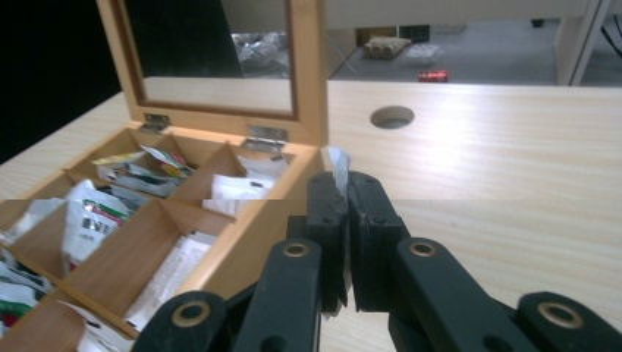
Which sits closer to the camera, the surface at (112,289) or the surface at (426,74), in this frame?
I'd say the surface at (112,289).
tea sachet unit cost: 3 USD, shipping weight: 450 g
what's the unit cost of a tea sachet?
3 USD
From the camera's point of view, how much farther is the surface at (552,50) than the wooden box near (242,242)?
That's about 1.435m.
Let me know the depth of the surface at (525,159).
I'd say 0.279m.
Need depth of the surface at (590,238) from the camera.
About 0.215m from the camera.
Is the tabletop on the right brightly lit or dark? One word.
Bright
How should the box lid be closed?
Swing it down gently on its hinges.
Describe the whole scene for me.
A black gripper is over a light wood-look table, with a white packet or piece of paper between its fingers. To the left is an open wooden box with a see-through panel in the lid and compartments holding small packets. Beyond the table there's a grey floor with a red can and some other items on it.
